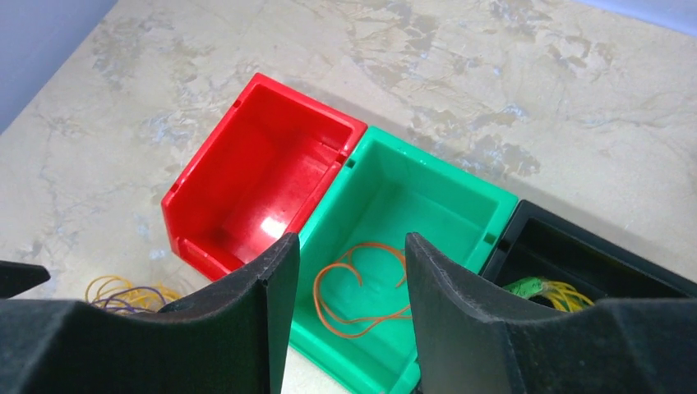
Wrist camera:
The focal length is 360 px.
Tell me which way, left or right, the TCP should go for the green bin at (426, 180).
right
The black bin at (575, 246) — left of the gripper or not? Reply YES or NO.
NO
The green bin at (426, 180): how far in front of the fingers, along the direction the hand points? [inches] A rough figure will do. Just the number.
4
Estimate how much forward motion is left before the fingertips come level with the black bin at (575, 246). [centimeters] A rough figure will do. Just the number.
4
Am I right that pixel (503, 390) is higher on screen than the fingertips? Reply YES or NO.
NO
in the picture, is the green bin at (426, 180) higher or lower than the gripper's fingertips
higher
